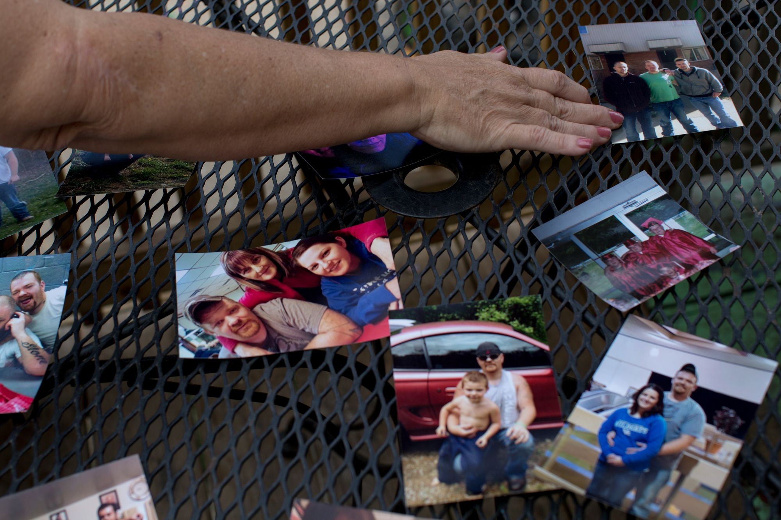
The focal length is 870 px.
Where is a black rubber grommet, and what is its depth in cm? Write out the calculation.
Pixel: (444, 200)
Edges: (371, 197), (500, 175)
Apparent span = sqrt((500 - 371)^2 + (197 - 175)^2) = 131 px
Real span ≈ 9.9 cm
Depth = focal length * real span / apparent span = 870 * 9.9 / 131 = 65.7 cm
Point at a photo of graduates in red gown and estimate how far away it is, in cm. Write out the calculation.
Pixel: (631, 242)
Edges: (534, 234), (737, 247)
Apparent span = sqrt((737 - 534)^2 + (247 - 234)^2) = 203 px
Real span ≈ 14.4 cm
Depth = focal length * real span / apparent span = 870 * 14.4 / 203 = 61.7 cm
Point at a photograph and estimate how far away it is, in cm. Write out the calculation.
Pixel: (287, 294)
Edges: (176, 315), (395, 275)
Apparent span = sqrt((395 - 176)^2 + (315 - 275)^2) = 223 px
Real span ≈ 15.5 cm
Depth = focal length * real span / apparent span = 870 * 15.5 / 223 = 60.5 cm
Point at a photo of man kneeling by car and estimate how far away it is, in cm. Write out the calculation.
Pixel: (473, 399)
Edges: (467, 499), (479, 302)
Apparent span = sqrt((479 - 467)^2 + (499 - 302)^2) = 197 px
Real span ≈ 12.5 cm
Depth = focal length * real span / apparent span = 870 * 12.5 / 197 = 55.2 cm
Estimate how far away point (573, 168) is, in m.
0.667
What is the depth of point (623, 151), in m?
0.676
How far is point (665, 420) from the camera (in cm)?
53.5
